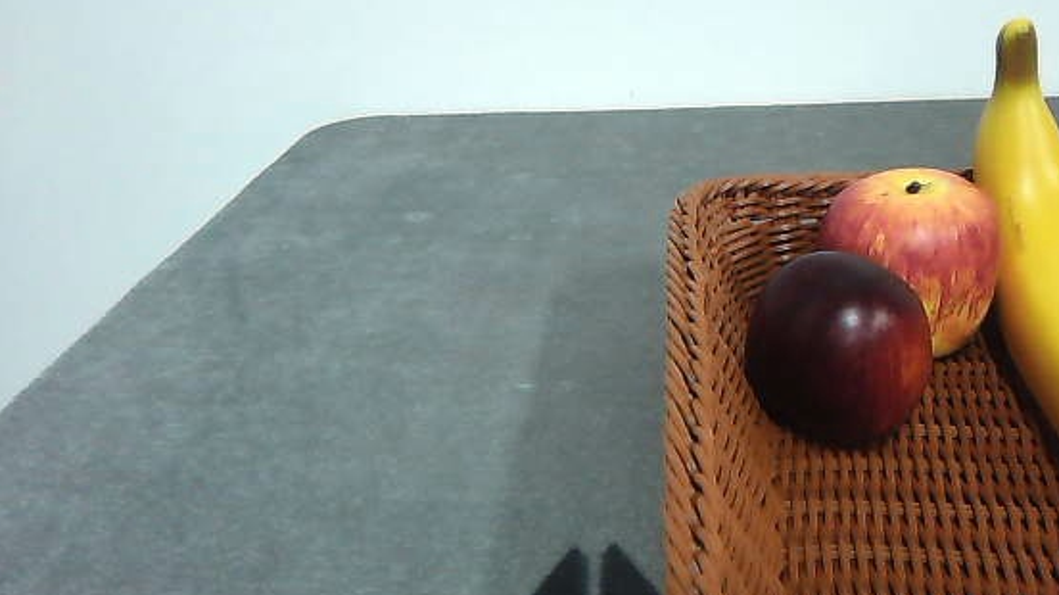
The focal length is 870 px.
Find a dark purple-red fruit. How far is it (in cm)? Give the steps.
Position in the image: (839, 333)
Edges: (801, 433), (876, 264)
Span in the image = sqrt((876 - 801)^2 + (433 - 264)^2) = 185 px
True span: about 6.3 cm
Distance from the camera = focal length * true span / span in the image = 870 * 6.3 / 185 = 29.6 cm
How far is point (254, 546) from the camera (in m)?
0.296
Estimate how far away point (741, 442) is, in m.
0.276
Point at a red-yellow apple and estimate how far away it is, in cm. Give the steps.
Position in the image: (923, 223)
Edges: (859, 178), (990, 303)
Span in the image = sqrt((990 - 859)^2 + (303 - 178)^2) = 181 px
True span: about 6.9 cm
Distance from the camera = focal length * true span / span in the image = 870 * 6.9 / 181 = 33.2 cm
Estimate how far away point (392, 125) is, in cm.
70.9
